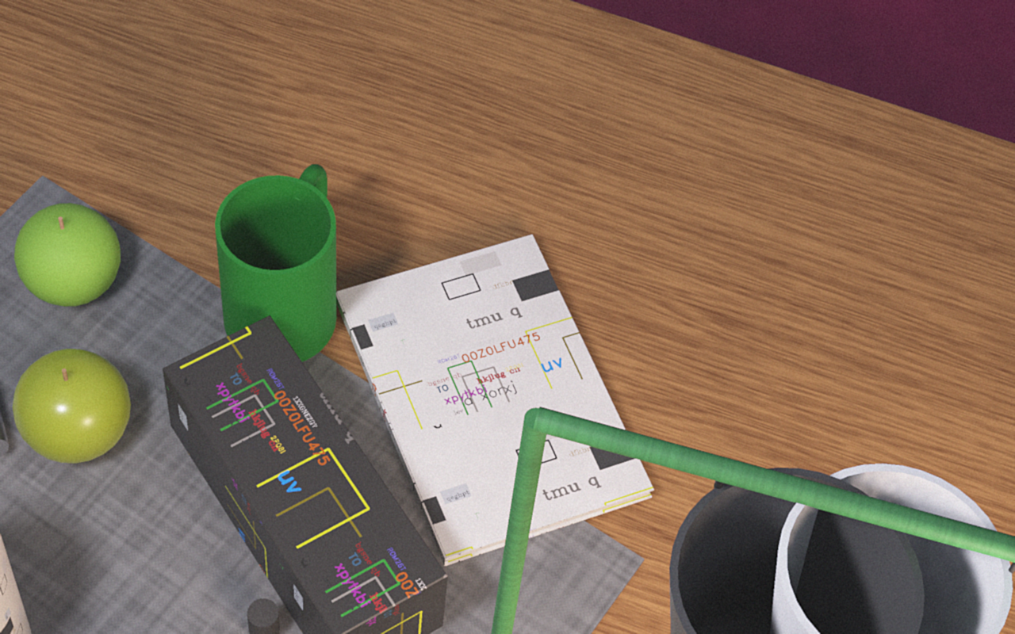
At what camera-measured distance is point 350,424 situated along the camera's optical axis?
1.266m

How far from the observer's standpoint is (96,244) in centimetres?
126.0

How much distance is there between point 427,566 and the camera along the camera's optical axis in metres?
1.143

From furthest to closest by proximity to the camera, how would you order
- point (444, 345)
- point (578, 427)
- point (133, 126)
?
point (133, 126)
point (444, 345)
point (578, 427)

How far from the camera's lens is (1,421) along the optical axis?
123.2cm

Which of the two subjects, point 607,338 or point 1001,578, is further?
point 607,338

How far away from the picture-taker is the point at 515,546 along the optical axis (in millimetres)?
837

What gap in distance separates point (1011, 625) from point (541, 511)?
0.285m

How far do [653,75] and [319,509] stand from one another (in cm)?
43.6

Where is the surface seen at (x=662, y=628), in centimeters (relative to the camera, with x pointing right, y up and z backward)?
(9.0, -18.1, -121.2)

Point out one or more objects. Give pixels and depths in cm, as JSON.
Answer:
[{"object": "cap", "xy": [263, 617], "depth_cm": 117.1}, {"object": "box", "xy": [302, 489], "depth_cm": 116.2}]

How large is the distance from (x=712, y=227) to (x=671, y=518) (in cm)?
21.6

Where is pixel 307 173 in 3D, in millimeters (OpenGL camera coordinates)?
(-120, 86, -1251)

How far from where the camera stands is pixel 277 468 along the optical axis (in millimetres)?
1168

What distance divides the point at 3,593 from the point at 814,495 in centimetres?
51.1

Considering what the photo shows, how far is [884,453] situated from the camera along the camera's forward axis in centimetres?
128.3

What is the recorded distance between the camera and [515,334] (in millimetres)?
1296

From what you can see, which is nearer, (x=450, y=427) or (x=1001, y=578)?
(x=1001, y=578)
